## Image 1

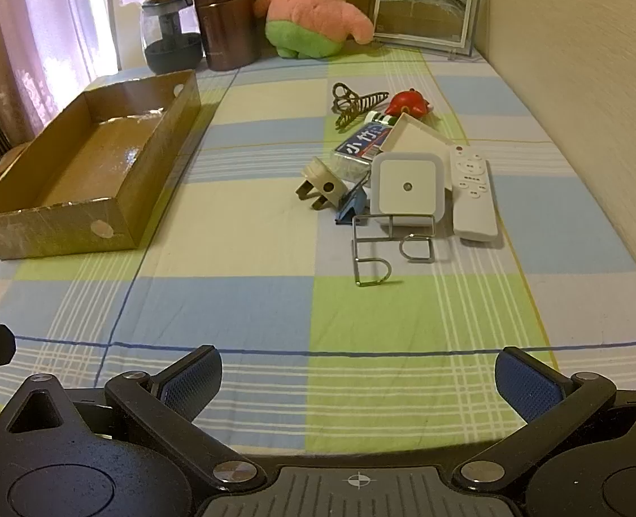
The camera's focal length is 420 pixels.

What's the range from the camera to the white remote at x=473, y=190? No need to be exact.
37 cm
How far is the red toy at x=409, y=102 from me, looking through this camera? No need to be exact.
48 cm
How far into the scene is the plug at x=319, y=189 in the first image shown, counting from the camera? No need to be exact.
38 cm
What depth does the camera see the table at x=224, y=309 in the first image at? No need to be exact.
33 cm
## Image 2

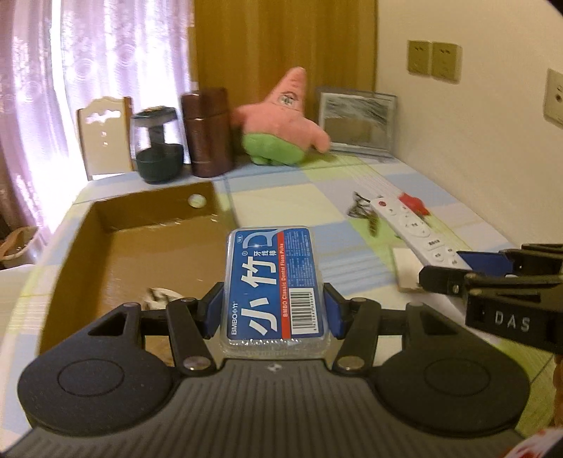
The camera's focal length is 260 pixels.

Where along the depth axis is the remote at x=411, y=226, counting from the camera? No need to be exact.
20 cm
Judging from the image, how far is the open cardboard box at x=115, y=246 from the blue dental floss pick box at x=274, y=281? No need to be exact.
34 cm
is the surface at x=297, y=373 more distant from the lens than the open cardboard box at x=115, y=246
No
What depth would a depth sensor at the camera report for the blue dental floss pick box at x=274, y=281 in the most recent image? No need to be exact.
14 cm
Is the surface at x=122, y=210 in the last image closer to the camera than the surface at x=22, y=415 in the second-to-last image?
No
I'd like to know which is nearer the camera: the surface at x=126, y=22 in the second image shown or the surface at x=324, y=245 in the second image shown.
The surface at x=324, y=245 in the second image shown
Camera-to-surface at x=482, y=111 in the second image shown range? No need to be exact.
36 cm
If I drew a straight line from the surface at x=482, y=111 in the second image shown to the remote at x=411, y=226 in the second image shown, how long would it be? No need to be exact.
40 cm
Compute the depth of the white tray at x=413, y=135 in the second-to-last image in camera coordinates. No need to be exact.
44 cm
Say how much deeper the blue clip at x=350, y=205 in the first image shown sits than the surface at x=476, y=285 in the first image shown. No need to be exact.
6 cm
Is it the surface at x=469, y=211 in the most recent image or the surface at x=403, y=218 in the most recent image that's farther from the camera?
The surface at x=469, y=211 in the most recent image
